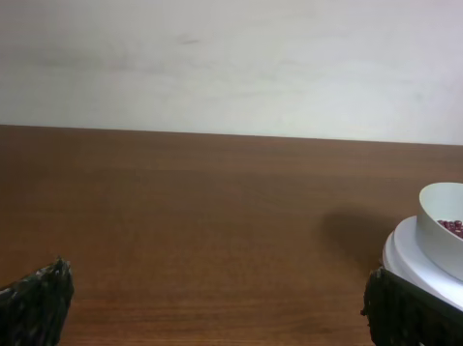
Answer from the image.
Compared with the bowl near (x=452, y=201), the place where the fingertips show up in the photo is lower.
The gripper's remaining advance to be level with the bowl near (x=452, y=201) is 8.2 in.
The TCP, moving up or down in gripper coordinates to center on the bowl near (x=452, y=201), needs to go 3.8 in down.
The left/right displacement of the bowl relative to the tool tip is 9.3 in to the right.
